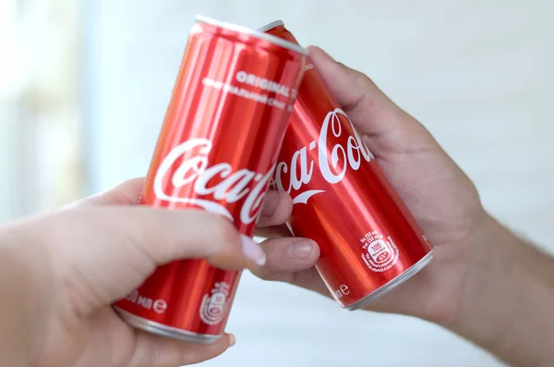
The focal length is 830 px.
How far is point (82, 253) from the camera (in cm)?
34.3
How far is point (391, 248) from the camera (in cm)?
42.8
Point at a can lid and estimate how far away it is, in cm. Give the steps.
Position in the image: (253, 33)
Edges: (196, 16), (307, 50)
Span in the image = sqrt((307 - 196)^2 + (50 - 16)^2) = 116 px
True span ≈ 5.2 cm
Depth = focal length * true span / span in the image = 830 * 5.2 / 116 = 37.2 cm
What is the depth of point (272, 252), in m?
0.458
